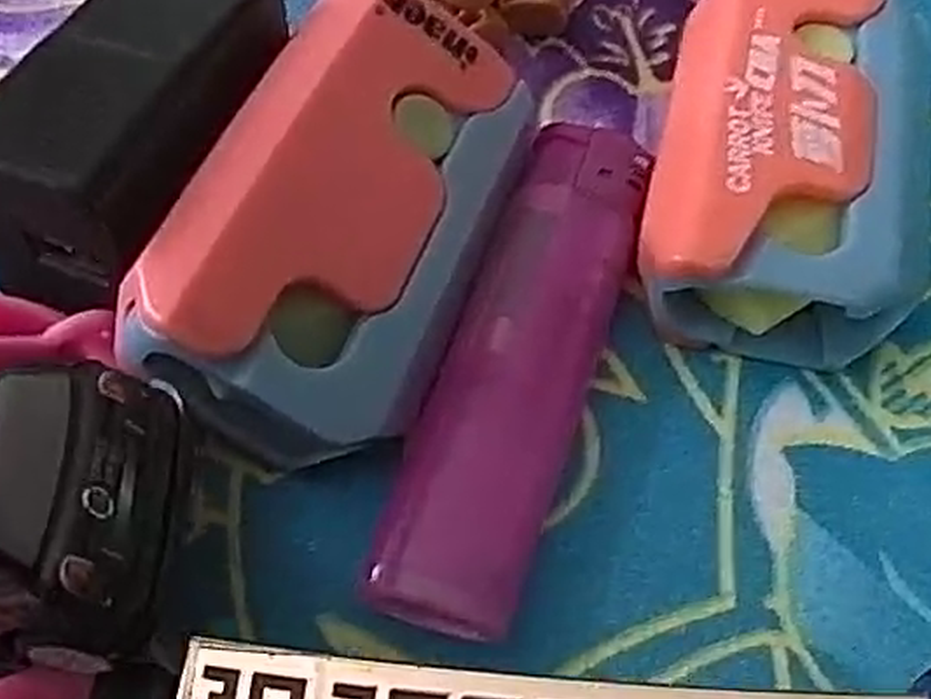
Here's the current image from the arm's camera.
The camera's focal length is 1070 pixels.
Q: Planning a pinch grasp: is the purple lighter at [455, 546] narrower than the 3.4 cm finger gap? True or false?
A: True
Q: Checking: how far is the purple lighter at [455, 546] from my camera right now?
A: ~13.0 cm
